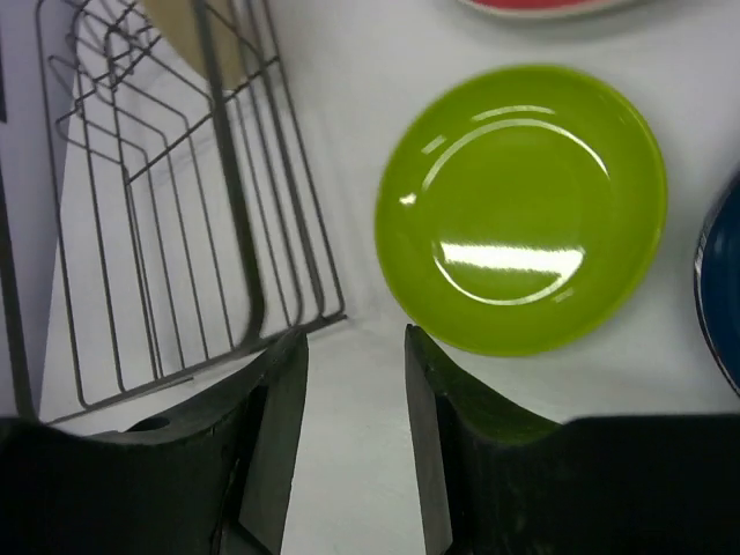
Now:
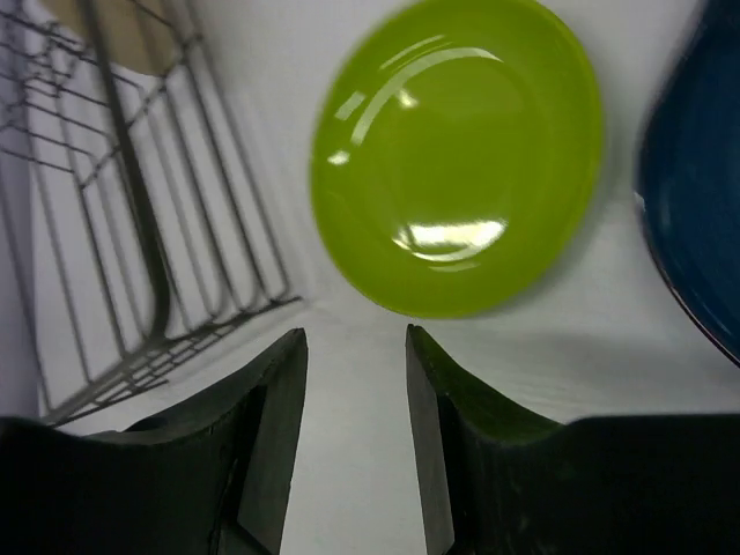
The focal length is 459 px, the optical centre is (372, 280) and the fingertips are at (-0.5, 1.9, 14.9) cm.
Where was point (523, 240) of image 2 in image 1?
[580, 293]
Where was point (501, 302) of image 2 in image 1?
[554, 348]
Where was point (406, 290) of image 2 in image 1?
[460, 326]
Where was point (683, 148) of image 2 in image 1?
out of view
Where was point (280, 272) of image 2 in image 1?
[337, 291]
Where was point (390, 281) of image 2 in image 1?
[444, 316]
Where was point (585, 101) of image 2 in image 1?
[652, 184]
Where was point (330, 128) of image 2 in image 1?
[398, 171]
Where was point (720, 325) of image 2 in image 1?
out of view
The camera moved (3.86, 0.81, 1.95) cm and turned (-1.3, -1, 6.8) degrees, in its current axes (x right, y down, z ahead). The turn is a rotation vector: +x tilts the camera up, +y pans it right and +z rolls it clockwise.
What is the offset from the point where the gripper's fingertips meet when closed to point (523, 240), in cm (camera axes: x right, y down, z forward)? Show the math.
Same point in image 1: (580, 293)
Lens distortion: small
Corrected for the turn = (580, 293) rotated by (1.3, 1, -6.8) degrees = (589, 257)
Disparity in x = 589 - 523 = 66 px
Pixels from centre = 589 - 372 = 217 px
Depth = (focal length · move right - pixels from centre · move ahead) / disparity = (459 · 3.86 - 217 · 1.95) / 66 = (1771.74 - 423.15) / 66 = 1348.59 / 66 = 20.4 cm
Right of the camera = (x - centre x) · depth / focal length = (523 - 372) · 20.4 / 459 = 6.7 cm
Down from the camera = (y - centre y) · depth / focal length = (240 - 280) · 20.4 / 459 = -1.8 cm
Offset = (right, down, depth) - fingertips = (6.7, -1.8, 20.4) - (-0.5, 1.9, 14.9) = (7.2, -3.7, 5.5) cm
Would closing now pinch that exact spot? no
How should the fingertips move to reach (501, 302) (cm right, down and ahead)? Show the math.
Same point in image 1: (554, 348)
Lens distortion: small
Corrected for the turn = (554, 348) rotated by (1.3, 1, -6.8) degrees = (569, 315)
Disparity in x = 569 - 501 = 68 px
Pixels from centre = 569 - 372 = 197 px
Depth = (focal length · move right - pixels from centre · move ahead) / disparity = (459 · 3.86 - 197 · 1.95) / 68 = (1771.74 - 384.15) / 68 = 1387.59 / 68 = 20.4 cm
Right of the camera = (x - centre x) · depth / focal length = (501 - 372) · 20.4 / 459 = 5.7 cm
Down from the camera = (y - centre y) · depth / focal length = (302 - 280) · 20.4 / 459 = 1.0 cm
Offset = (right, down, depth) - fingertips = (5.7, 1.0, 20.4) - (-0.5, 1.9, 14.9) = (6.2, -0.9, 5.5) cm
Would closing now pinch that exact spot? no
